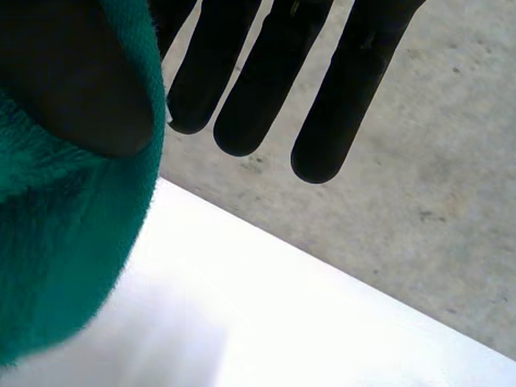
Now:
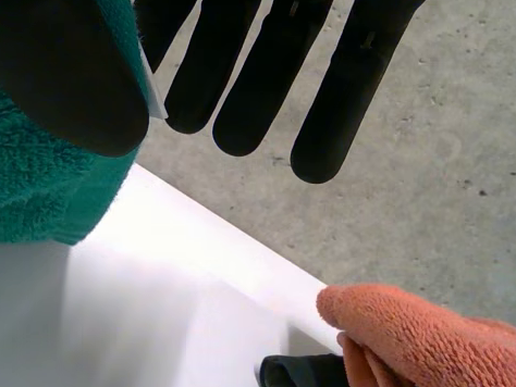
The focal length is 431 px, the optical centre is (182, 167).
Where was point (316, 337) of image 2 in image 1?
out of view
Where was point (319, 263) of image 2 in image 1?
[489, 329]
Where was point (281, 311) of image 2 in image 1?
out of view
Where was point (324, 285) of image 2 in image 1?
[501, 355]
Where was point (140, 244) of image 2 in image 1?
[326, 346]
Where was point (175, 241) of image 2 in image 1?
[350, 332]
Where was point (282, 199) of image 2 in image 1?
[435, 258]
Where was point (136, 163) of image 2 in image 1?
[263, 230]
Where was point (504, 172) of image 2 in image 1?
out of view
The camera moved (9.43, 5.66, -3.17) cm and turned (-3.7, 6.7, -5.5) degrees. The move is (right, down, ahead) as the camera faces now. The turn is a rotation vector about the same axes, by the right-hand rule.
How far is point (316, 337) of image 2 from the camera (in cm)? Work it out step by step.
In image 1: out of view, so can't triangulate
Estimated depth ≈ 40.3 cm
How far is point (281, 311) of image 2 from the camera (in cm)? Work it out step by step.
In image 1: out of view, so can't triangulate
Estimated depth ≈ 41.5 cm
